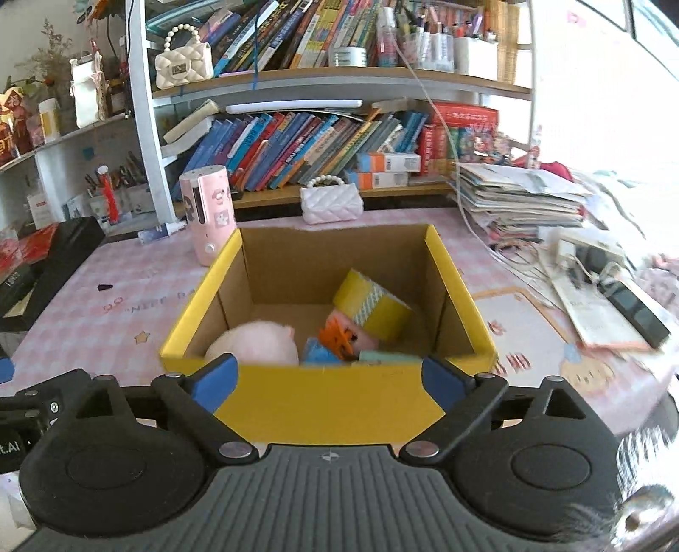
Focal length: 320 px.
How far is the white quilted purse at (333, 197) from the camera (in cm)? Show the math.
Physical size ≈ 12.5 cm
Edge pixels: (300, 202), (359, 194)
Apparent size = √((359 - 300)² + (202 - 194)²) = 60 px
Distance from the camera = focal length · physical size / apparent size = 320 · 12.5 / 60 = 66.7 cm
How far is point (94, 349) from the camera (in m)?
0.363
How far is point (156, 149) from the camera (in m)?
0.577
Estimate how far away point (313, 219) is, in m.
0.644
